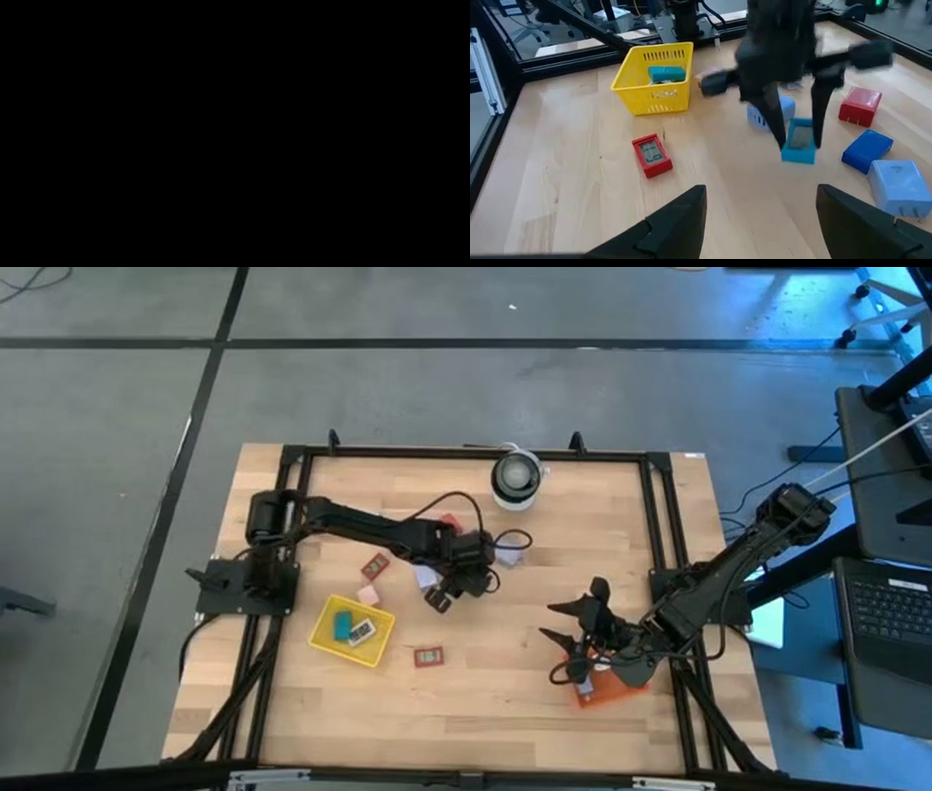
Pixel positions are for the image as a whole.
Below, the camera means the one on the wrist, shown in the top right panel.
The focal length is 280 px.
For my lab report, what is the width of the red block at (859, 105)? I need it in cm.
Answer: That'd be about 4.4 cm.
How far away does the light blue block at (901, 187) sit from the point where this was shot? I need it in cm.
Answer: Approximately 27.2 cm.
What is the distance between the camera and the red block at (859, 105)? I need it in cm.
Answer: 37.7 cm, roughly.
